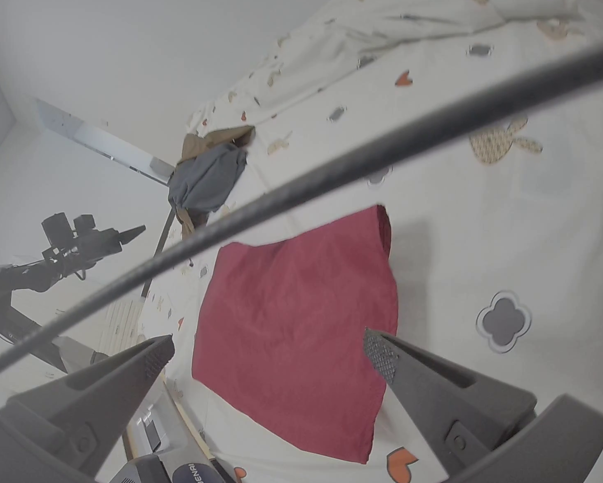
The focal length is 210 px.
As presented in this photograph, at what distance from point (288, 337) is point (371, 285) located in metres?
0.10

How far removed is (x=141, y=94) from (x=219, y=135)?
1.21 metres

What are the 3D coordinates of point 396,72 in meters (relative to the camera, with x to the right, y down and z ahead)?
(0.181, -0.296, 0.308)

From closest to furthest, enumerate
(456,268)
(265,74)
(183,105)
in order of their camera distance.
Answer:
(456,268), (265,74), (183,105)

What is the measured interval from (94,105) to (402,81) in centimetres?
234.5

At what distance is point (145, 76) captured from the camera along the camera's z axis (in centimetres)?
93.1

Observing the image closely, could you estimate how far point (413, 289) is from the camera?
202 mm

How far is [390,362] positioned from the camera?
0.258 feet

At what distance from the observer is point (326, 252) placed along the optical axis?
221 millimetres

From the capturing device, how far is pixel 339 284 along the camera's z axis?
0.679 ft

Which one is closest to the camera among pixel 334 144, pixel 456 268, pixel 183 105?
pixel 456 268

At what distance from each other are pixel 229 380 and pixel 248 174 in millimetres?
503

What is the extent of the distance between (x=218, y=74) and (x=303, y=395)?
1.40m

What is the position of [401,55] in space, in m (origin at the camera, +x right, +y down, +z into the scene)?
(0.204, -0.344, 0.310)

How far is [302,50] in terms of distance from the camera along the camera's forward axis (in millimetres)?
442

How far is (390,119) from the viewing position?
0.29 m

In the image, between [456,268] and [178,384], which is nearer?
[456,268]

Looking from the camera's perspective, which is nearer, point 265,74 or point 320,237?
point 320,237

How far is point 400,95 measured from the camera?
0.29 meters

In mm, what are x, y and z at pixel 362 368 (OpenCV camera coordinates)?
(52, 103, 159)

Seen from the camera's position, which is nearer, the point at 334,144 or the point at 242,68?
the point at 334,144

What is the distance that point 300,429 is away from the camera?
0.507 ft

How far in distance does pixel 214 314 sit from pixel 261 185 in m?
0.32
